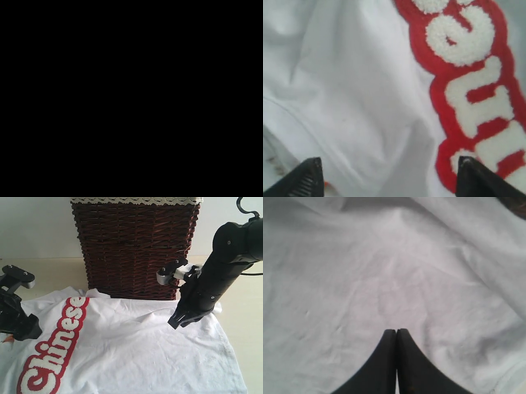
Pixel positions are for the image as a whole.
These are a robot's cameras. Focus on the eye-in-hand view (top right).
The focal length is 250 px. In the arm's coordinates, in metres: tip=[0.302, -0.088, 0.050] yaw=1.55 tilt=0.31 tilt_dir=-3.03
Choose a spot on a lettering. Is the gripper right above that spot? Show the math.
Lettering: at (479, 115)
Where the gripper would land: (392, 151)
Error right in the image ≈ 0.064 m
Error up in the image ≈ 0.024 m
Image right, in the arm's axes = (cos(yaw), sin(yaw)) = (cos(1.55), sin(1.55)) = (0.021, 1.000)
Image up, in the arm's axes = (-sin(yaw), cos(yaw)) = (-1.000, 0.021)
Move = error right × image right + error up × image up = 0.064 × (0.021, 1.000) + 0.024 × (-1.000, 0.021) = (-0.023, 0.065) m
Target = tip + move = (0.302, -0.088) + (-0.023, 0.065) = (0.279, -0.023) m
Length of the move = √((-0.023)² + 0.065²) = 0.069 m
Lined up (within 0.02 m)? 0.069 ≥ 0.02, so no
